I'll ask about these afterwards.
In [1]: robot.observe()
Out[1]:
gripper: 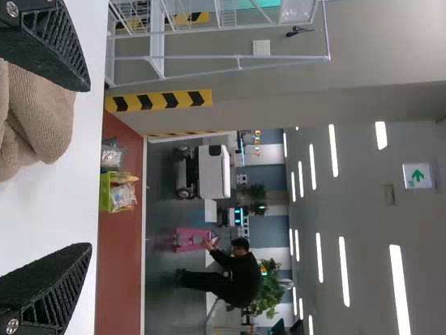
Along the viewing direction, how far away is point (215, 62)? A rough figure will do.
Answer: About 229 centimetres from the camera.
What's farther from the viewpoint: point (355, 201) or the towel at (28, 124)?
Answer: I think point (355, 201).
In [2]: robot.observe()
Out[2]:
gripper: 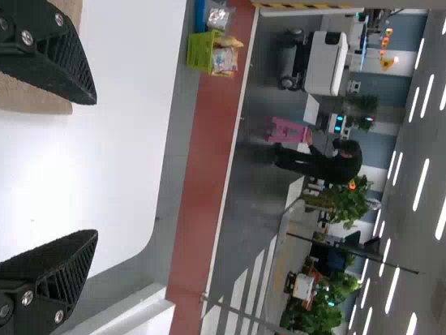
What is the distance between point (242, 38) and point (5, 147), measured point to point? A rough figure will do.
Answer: I get 273 centimetres.
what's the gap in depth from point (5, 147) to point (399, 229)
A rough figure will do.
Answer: The gap is 852 centimetres.
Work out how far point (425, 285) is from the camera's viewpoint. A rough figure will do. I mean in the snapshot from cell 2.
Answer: Estimated at 557 centimetres.
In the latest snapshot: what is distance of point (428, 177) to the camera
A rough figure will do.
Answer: 706 centimetres, roughly.
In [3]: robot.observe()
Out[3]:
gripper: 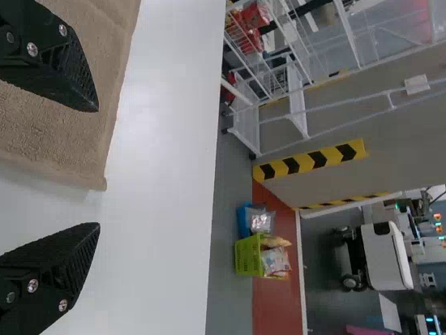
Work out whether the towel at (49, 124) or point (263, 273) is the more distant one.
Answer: That's point (263, 273).
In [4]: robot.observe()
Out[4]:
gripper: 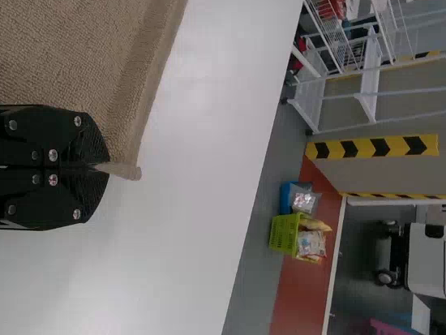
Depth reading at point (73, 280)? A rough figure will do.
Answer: I'd say 21 centimetres.
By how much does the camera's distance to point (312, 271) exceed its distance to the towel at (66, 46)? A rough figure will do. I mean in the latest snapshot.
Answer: Roughly 216 centimetres.
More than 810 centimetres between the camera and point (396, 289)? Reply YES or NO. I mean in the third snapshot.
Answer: NO.
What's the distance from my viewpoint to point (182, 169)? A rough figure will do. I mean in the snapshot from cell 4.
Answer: Close to 29 centimetres.
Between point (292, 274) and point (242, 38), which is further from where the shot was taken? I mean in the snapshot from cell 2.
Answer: Probably point (292, 274).
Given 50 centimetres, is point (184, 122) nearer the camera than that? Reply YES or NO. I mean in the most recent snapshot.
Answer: YES.
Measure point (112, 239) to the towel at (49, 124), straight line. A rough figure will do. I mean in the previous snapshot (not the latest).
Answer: The distance is about 11 centimetres.
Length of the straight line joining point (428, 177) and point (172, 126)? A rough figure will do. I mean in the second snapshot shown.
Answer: About 700 centimetres, straight-line.
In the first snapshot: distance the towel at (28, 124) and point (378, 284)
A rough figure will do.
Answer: About 501 centimetres.
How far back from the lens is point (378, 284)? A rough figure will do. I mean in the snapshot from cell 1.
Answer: 443 centimetres or so.
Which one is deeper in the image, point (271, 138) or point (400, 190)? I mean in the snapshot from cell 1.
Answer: It would be point (271, 138).
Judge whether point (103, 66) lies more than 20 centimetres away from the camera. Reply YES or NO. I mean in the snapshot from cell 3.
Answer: YES.
